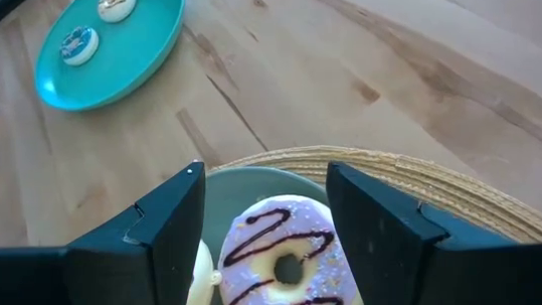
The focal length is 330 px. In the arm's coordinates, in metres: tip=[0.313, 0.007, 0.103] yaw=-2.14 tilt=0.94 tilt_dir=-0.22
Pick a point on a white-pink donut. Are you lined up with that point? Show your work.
White-pink donut: pixel (285, 226)
Where the gripper would land if lowered straight down: (327, 227)
Gap right in the picture ≈ -0.024 m
Gap up in the picture ≈ 0.002 m
Picture right, in the arm's axes = (cos(yaw), sin(yaw)) = (cos(-2.14), sin(-2.14)) = (-0.539, -0.842)
Picture up, in the arm's axes = (-sin(yaw), cos(yaw)) = (0.842, -0.539)
Move = gap right × picture right + gap up × picture up = -0.024 × (-0.539, -0.842) + 0.002 × (0.842, -0.539) = (0.015, 0.019) m
Goal = tip + move = (0.313, 0.007) + (0.015, 0.019) = (0.328, 0.026) m
Distance to move = √(0.015² + 0.019²) = 0.024 m
Lined up (within 0.02 m)? 0.024 ≥ 0.02, so no
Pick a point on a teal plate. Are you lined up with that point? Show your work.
Teal plate: pixel (76, 89)
Where the gripper would land if lowered straight down: (327, 227)
Gap right in the picture ≈ -0.254 m
Gap up in the picture ≈ 0.171 m
Picture right, in the arm's axes = (cos(yaw), sin(yaw)) = (cos(-2.14), sin(-2.14)) = (-0.539, -0.842)
Picture up, in the arm's axes = (-sin(yaw), cos(yaw)) = (0.842, -0.539)
Move = gap right × picture right + gap up × picture up = -0.254 × (-0.539, -0.842) + 0.171 × (0.842, -0.539) = (0.281, 0.122) m
Goal = tip + move = (0.313, 0.007) + (0.281, 0.122) = (0.594, 0.129) m
Distance to move = √(0.281² + 0.122²) = 0.306 m
Lined up (within 0.02 m)? 0.306 ≥ 0.02, so no
